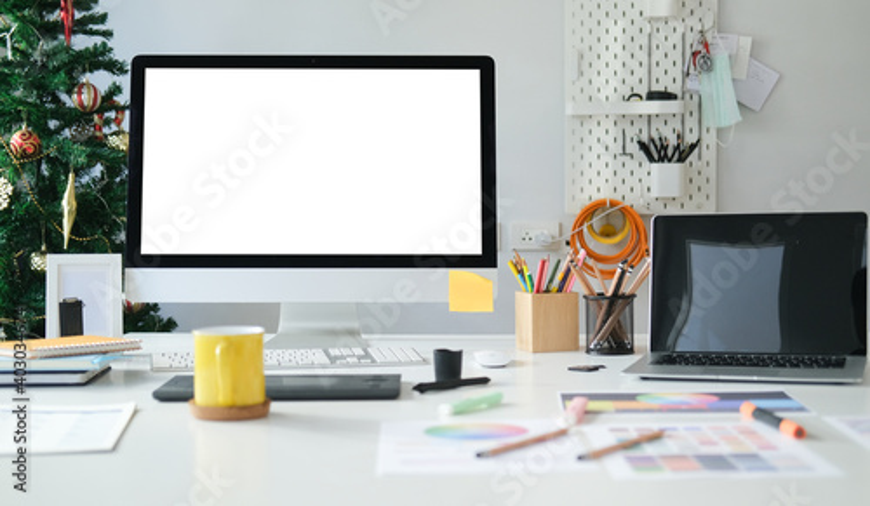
**Question:** the pen on desk located at (569, 421) how wide
**Answer:** roughly 0.01 meters

**Question:** Let's figure out how wide the desktop computer monitor located at (310, 181) is.
**Answer:** roughly 0.61 meters

**Question:** What is the depth value of the pen on desk located at (569, 421)?
**Answer:** roughly 1.62 meters

**Question:** How far back from the lens is the white keyboard located at (305, 359)?
**Answer:** roughly 2.04 meters

**Question:** Tell me how long the white keyboard located at (305, 359) is, end to end.
**Answer:** roughly 0.41 meters

**Question:** What's the biggest dimension of the color swatch paper located at (684, 402)?
**Answer:** roughly 0.31 meters

**Question:** How far are the color swatch paper located at (684, 402) and the white keyboard located at (305, 359) from each other?
**Answer:** roughly 0.60 meters

**Question:** what is distance of the monitor stand located at (317, 326) to the camera
**Answer:** roughly 2.32 meters

